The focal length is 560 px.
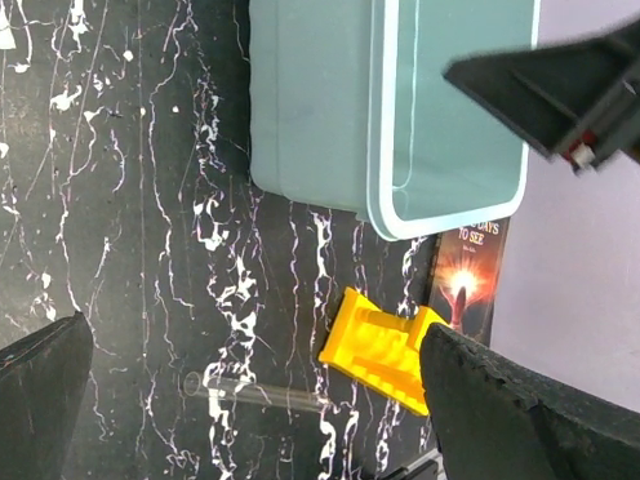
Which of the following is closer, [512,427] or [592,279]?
[512,427]

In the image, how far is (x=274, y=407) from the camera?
0.507 metres

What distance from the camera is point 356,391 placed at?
0.608m

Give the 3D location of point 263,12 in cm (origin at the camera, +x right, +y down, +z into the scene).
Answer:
(-4.2, -16.6, 41.0)

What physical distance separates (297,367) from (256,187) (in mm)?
179

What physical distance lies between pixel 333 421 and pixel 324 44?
38.1cm

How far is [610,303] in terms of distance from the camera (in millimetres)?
781

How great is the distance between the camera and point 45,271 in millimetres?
328

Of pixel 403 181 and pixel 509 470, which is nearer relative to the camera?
pixel 509 470

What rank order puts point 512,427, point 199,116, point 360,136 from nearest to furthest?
point 512,427 → point 360,136 → point 199,116

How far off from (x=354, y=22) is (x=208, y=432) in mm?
328

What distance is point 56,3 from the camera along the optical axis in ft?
1.034

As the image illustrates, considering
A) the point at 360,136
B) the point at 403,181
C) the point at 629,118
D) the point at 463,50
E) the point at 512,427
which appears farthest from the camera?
the point at 403,181

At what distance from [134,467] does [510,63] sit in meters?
0.365

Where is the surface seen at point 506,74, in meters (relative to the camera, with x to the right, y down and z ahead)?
(0.101, -0.090, 0.319)

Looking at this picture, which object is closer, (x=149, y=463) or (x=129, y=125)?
(x=129, y=125)

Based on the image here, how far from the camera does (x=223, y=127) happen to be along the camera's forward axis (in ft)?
1.388

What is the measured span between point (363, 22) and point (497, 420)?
0.286m

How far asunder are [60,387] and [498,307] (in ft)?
2.712

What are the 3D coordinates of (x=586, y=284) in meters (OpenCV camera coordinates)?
(0.360, 0.062, 0.799)

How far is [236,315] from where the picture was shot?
457 mm

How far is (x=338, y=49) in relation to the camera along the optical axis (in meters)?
0.356

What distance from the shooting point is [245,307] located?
46.4 centimetres
